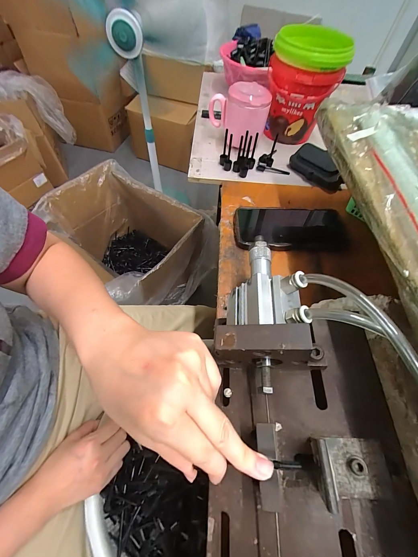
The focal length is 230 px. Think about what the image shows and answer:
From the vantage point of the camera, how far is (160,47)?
811mm

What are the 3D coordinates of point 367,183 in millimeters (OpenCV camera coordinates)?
(144, -87, 213)

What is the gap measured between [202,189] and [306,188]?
3.516 feet

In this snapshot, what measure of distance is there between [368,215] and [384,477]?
0.651ft

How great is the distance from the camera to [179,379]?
13.7 centimetres

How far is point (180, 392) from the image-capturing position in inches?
5.29

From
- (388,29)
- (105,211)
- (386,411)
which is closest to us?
(386,411)

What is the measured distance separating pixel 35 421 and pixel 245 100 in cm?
56.0

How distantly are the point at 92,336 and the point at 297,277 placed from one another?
17.0cm

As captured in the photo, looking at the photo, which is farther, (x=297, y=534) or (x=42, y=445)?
(x=42, y=445)

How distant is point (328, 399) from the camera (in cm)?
20.3

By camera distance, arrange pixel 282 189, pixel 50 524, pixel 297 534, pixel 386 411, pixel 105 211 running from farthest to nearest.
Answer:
1. pixel 105 211
2. pixel 282 189
3. pixel 50 524
4. pixel 386 411
5. pixel 297 534

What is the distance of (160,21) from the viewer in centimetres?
122.8

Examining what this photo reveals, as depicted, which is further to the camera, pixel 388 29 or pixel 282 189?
pixel 388 29

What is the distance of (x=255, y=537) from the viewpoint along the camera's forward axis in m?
0.171

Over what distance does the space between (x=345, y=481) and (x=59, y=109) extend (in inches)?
70.84

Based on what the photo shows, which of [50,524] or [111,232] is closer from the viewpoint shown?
[50,524]

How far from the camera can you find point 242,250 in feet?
1.126

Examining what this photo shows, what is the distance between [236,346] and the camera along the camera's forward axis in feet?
0.581

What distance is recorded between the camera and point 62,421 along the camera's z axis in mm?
340

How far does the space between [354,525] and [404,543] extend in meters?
0.028

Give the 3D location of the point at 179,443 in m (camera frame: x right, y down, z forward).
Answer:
(-0.017, 0.094, 0.134)

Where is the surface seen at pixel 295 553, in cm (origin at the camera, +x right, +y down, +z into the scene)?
(6.0, 19.0, 16.2)
